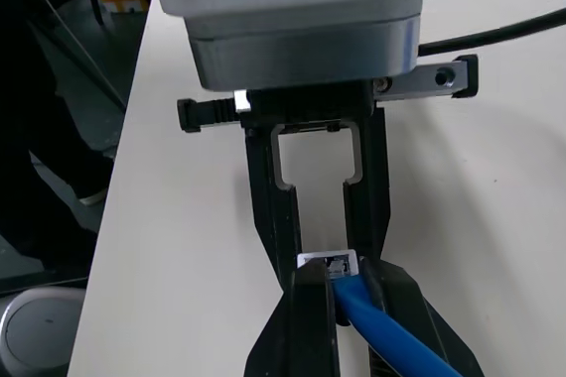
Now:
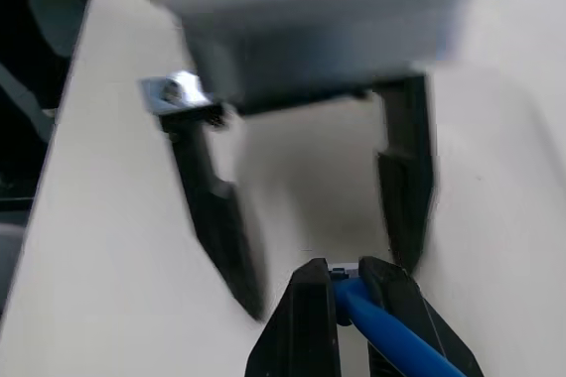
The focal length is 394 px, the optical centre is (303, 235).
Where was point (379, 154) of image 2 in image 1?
moved
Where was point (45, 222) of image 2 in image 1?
[114, 262]
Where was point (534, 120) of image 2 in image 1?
[562, 124]
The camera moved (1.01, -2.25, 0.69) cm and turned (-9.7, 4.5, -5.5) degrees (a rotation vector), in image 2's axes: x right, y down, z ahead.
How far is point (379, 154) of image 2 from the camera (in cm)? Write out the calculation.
In image 1: it moved, so can't triangulate
Depth by eye ≈ 14.5 cm
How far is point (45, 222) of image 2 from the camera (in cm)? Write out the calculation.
In image 1: (114, 262)
Lens distortion: small
Corrected for the turn = (114, 262) rotated by (9.7, -4.5, 5.5) degrees = (74, 174)
Disparity in y = 174 - 222 = -48 px
Pixels from centre = 174 - 235 = -61 px
Depth = (focal length · move down - pixels from centre · move ahead) / disparity = (394 · (-2.25) - (-61) · 0.69) / (-48) = (-886.5 - (-42.09)) / (-48) = -844.41 / (-48) = 17.6 cm
